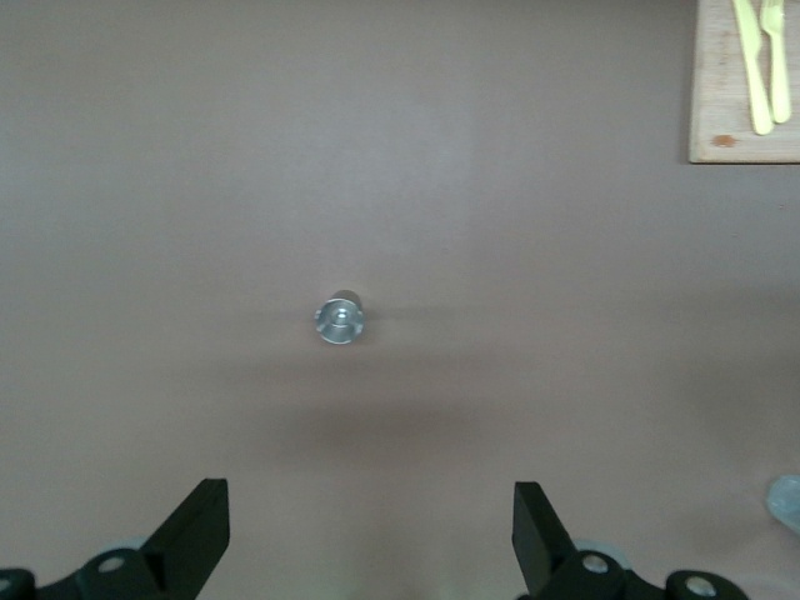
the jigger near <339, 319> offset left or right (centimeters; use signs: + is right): -5.9
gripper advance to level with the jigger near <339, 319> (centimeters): 35.2
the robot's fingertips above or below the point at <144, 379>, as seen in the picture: below
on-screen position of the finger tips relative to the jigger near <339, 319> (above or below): below
